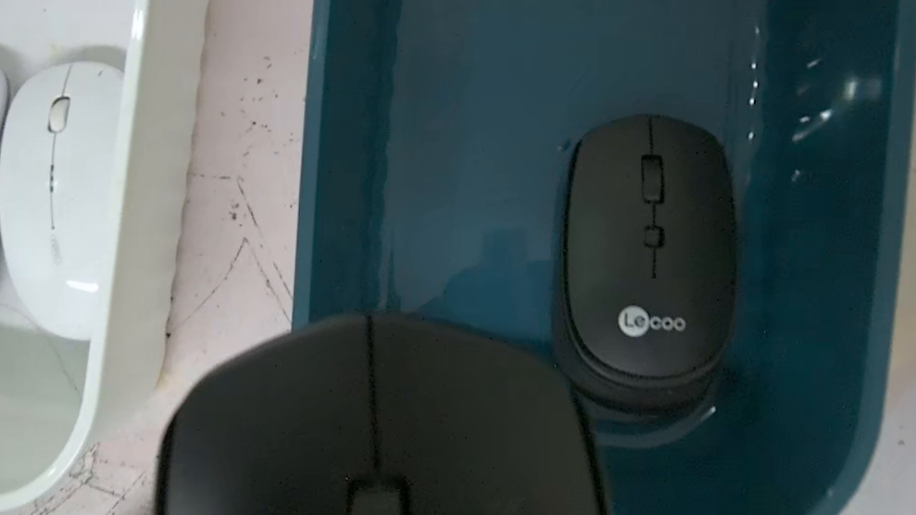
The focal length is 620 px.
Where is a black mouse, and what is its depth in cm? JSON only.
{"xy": [646, 268], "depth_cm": 20.6}
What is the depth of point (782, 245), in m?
0.207
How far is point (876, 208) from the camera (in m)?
0.165
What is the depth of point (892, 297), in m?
0.163
